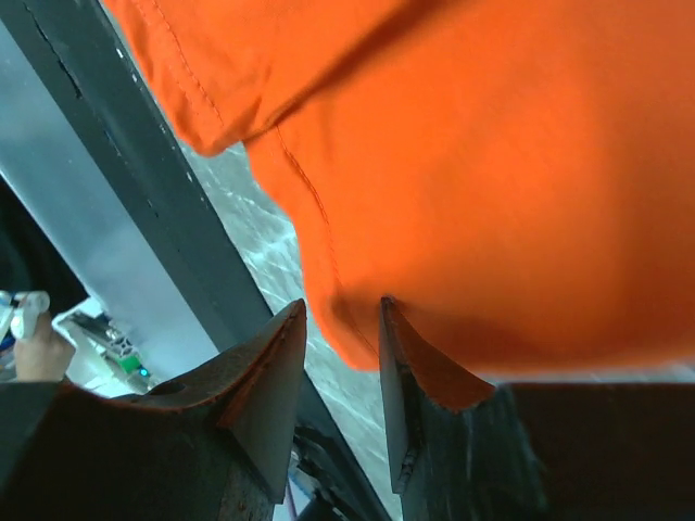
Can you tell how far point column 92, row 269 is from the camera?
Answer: 0.511 meters
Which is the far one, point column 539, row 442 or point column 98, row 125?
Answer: point column 98, row 125
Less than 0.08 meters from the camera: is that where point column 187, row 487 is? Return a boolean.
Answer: true
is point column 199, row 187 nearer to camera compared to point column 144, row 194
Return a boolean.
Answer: true
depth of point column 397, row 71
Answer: 0.113 meters
